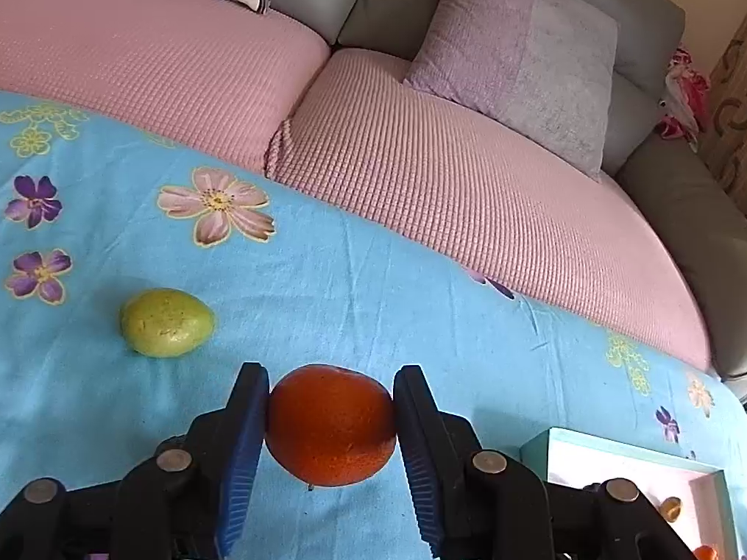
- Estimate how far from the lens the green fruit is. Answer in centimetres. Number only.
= 22.3
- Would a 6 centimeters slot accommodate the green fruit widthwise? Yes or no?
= Yes.
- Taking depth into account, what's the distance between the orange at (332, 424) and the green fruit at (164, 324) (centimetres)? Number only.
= 14.5
